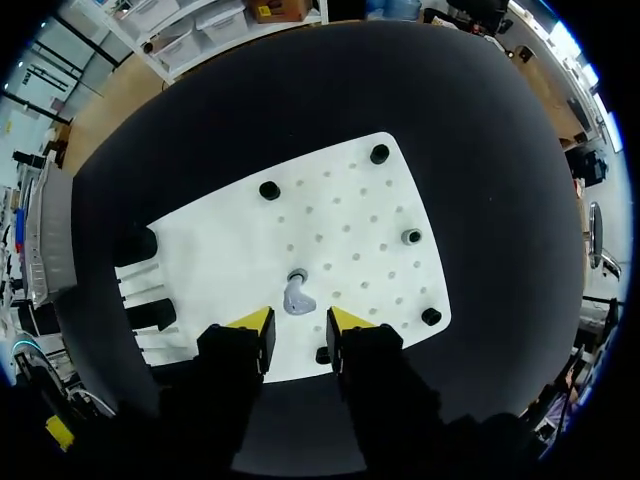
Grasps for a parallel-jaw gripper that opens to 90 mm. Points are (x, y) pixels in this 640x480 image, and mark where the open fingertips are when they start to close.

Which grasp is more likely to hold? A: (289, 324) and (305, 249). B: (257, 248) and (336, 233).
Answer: A

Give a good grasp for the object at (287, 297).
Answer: [[275, 302], [325, 274]]

